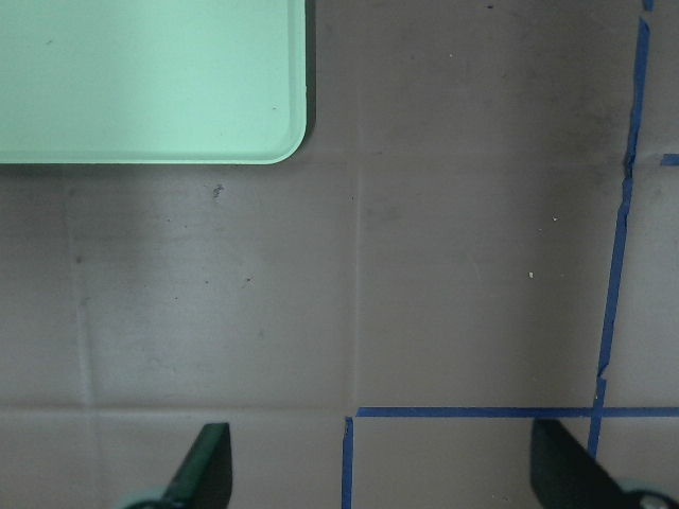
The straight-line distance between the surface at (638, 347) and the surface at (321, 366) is 0.293 m.
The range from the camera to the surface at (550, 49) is 0.399 m.
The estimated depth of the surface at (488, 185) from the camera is 0.422 m.
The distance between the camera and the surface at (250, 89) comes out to 0.402 m.
